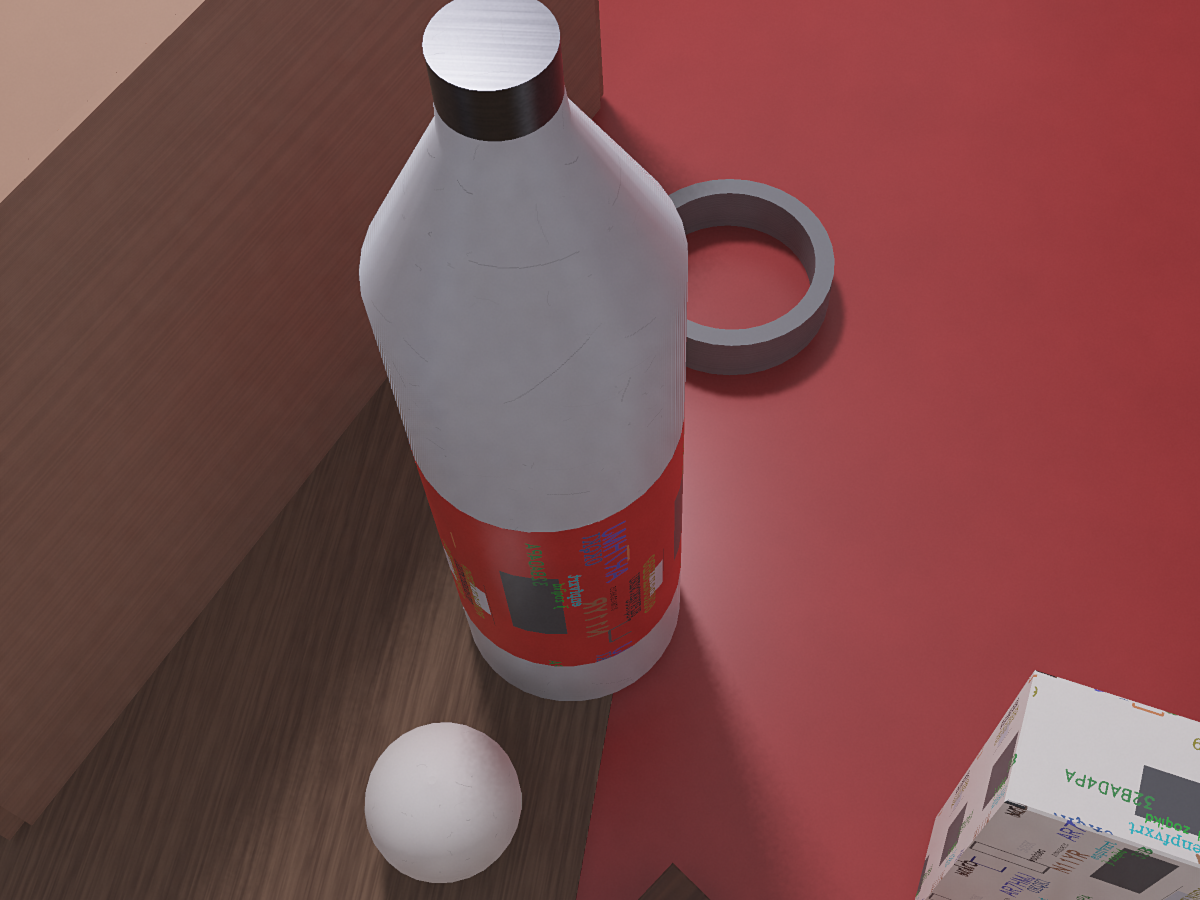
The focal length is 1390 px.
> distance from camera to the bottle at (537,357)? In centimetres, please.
34.3
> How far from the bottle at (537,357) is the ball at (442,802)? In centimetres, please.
20.2
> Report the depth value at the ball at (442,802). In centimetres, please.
47.9
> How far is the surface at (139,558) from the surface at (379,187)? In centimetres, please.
17.0
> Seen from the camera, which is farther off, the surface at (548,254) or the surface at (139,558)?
surface at (139,558)
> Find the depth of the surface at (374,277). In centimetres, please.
35.9
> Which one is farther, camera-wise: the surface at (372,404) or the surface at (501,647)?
surface at (372,404)
